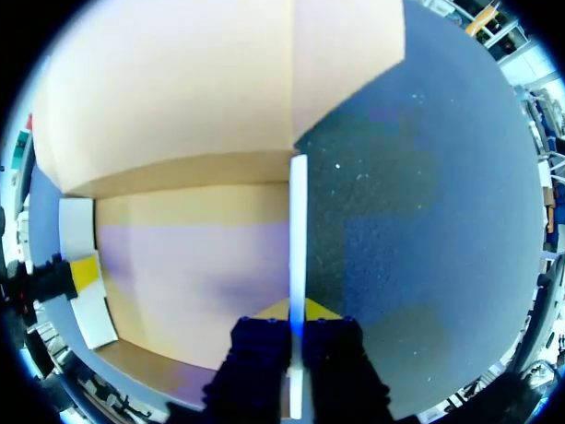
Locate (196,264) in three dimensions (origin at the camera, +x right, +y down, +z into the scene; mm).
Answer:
(-61, 36, 123)

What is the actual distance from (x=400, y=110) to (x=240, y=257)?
0.156 metres

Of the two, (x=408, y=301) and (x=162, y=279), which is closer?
(x=408, y=301)

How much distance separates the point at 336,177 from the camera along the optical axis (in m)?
0.108

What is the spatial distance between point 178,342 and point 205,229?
10.5cm

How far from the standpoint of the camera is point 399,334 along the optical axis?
101 mm

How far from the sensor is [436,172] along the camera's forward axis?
0.105m

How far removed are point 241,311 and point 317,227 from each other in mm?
78

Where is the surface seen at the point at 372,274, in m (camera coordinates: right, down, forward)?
(0.055, 0.038, 0.104)

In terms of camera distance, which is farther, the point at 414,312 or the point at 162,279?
the point at 162,279

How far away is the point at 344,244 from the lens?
10.6 cm

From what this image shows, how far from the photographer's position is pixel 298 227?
0.070 meters

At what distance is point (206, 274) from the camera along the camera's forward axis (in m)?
0.122

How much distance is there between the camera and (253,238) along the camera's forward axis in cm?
12.2

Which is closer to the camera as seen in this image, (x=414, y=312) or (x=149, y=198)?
(x=414, y=312)

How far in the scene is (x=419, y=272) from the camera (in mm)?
103

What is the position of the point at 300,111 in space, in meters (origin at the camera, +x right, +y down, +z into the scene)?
(0.011, -0.064, 0.111)

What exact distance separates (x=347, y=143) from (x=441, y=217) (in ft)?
0.283

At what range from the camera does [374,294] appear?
0.104 meters

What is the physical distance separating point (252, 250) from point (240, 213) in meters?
0.025

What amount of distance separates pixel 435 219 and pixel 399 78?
0.387 feet
